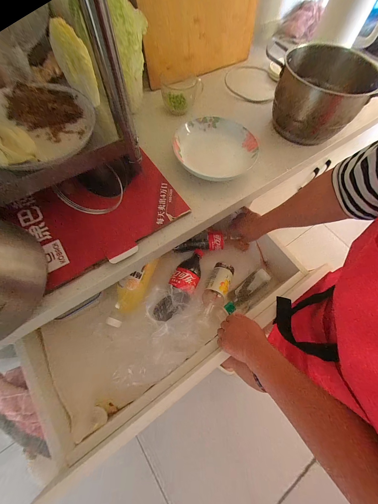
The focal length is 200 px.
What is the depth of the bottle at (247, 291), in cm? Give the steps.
Edges: (226, 312), (269, 274)
True size ≈ 17.0 cm
Size in the image = √((269 − 226)² + (312 − 274)²) = 57 px
Distance from the camera = focal length × true size ÷ size in the image = 200 × 17.0 ÷ 57 = 59.6 cm
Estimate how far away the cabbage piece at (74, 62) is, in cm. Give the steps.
Edges: (53, 17), (97, 107)
True size ≈ 17.6 cm
Size in the image = √((97 − 53)² + (107 − 17)²) = 100 px
Distance from the camera = focal length × true size ÷ size in the image = 200 × 17.6 ÷ 100 = 35.2 cm
